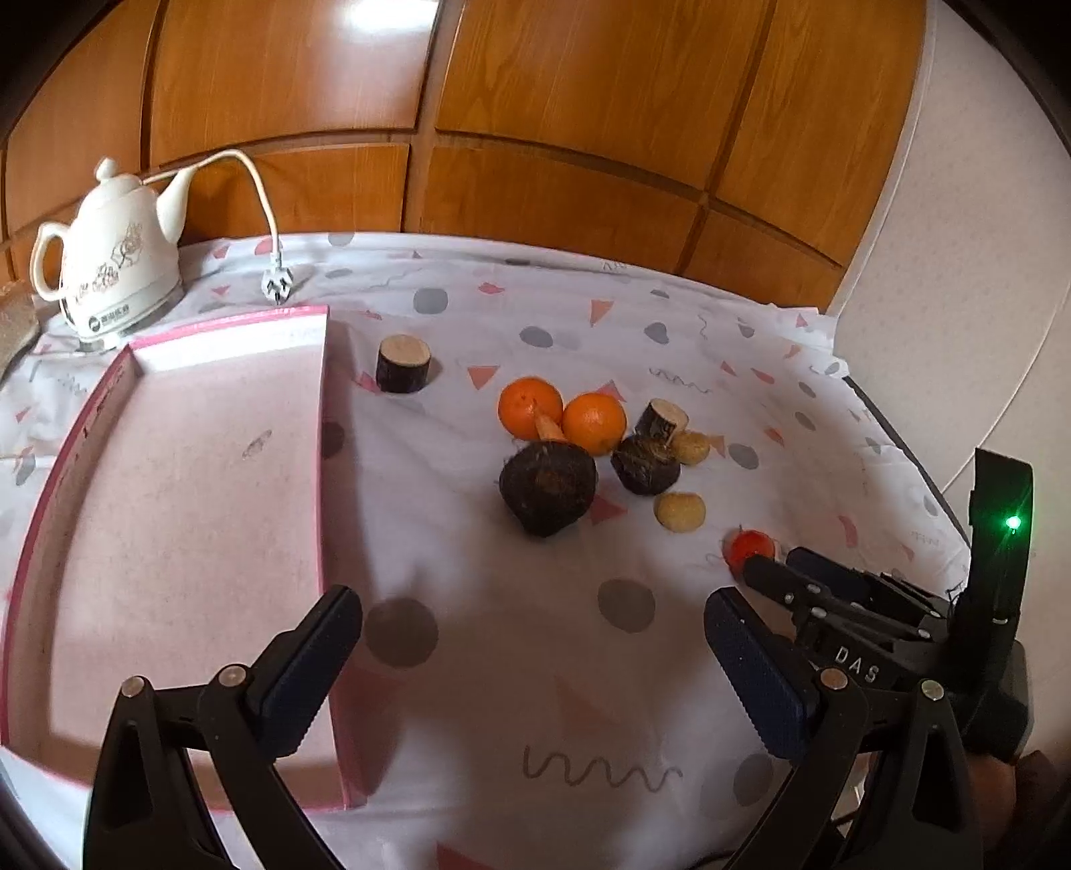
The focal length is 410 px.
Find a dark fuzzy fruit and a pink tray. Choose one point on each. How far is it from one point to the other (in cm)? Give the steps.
Dark fuzzy fruit: pixel (548, 484), depth ≈ 20.1 cm
Pink tray: pixel (191, 451), depth ≈ 18.2 cm
Difference across the image ≈ 21.0 cm
Depth difference = 20.1 - 18.2 = 1.9 cm
Straight-line distance = sqrt(difference across the image^2 + depth difference^2) = sqrt(21.0^2 + 1.9^2) = 21.1 cm
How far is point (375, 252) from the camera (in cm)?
40.2
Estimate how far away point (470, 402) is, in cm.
27.1
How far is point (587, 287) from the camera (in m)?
0.453
